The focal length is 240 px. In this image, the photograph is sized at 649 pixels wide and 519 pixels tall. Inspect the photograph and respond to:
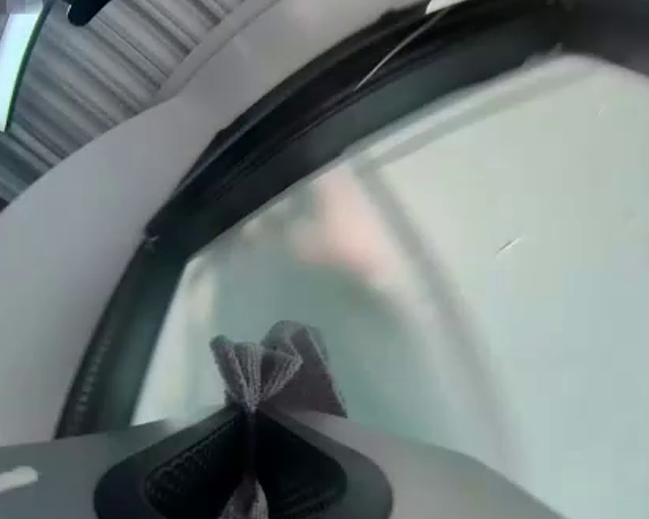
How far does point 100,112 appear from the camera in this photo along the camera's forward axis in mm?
1035

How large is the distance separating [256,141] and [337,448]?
0.366 meters

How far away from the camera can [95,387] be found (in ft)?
0.646

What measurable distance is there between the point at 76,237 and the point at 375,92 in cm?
59.5

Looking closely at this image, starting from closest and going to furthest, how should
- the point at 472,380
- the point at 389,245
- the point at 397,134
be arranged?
1. the point at 472,380
2. the point at 389,245
3. the point at 397,134

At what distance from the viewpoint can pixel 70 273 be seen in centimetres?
29.1

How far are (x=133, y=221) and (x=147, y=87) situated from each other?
125.1cm

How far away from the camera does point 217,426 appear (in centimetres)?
6.9

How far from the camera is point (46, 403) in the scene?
162 millimetres

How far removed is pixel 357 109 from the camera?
29.9 cm

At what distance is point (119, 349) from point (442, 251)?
16.79 inches

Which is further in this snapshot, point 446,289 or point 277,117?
point 277,117

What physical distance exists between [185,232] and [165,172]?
0.440 metres

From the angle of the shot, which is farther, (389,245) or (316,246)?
(316,246)

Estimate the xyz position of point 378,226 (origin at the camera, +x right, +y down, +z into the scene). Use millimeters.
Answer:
(51, -31, 231)

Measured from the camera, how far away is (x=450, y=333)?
0.142 metres

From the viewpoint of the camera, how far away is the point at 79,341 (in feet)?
0.846

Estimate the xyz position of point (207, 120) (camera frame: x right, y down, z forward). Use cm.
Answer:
(-54.4, -72.6, 103.8)

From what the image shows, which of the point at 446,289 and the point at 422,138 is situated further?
the point at 422,138

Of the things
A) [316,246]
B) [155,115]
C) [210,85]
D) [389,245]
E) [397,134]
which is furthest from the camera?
[210,85]

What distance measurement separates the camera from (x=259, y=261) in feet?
0.980

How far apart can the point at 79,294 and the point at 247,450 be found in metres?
0.472

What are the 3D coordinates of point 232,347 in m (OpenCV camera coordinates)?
(-0.041, 0.041, 0.100)
